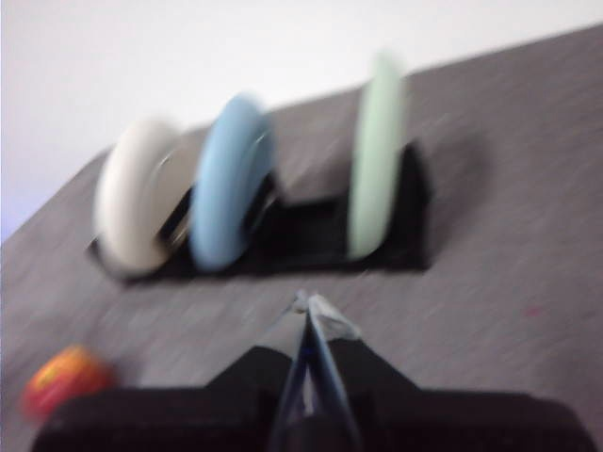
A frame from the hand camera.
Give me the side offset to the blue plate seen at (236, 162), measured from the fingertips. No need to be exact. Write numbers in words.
left six centimetres
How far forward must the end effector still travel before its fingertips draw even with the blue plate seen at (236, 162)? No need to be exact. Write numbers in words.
twenty-six centimetres
